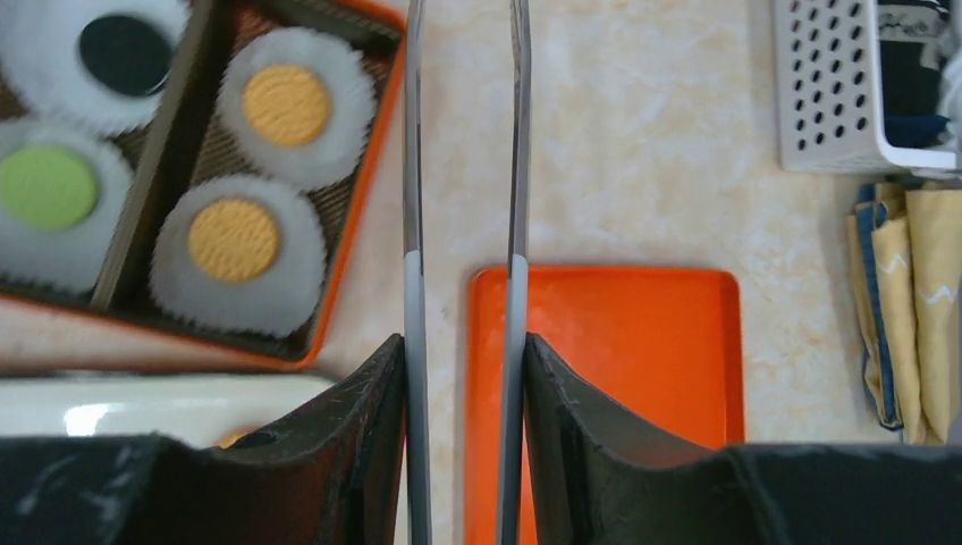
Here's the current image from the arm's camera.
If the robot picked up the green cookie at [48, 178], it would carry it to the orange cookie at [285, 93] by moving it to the right in the frame.
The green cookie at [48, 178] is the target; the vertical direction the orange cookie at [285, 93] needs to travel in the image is down.
